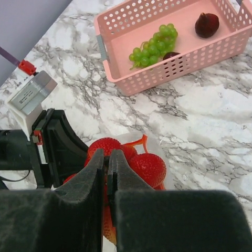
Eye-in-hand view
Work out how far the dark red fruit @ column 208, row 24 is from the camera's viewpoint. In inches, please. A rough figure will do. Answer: 17 inches
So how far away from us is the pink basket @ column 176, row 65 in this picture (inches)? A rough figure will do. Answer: 16 inches
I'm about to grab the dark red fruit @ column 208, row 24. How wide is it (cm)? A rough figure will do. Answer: 5 centimetres
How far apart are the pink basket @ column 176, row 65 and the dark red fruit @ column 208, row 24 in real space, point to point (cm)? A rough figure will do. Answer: 13 centimetres
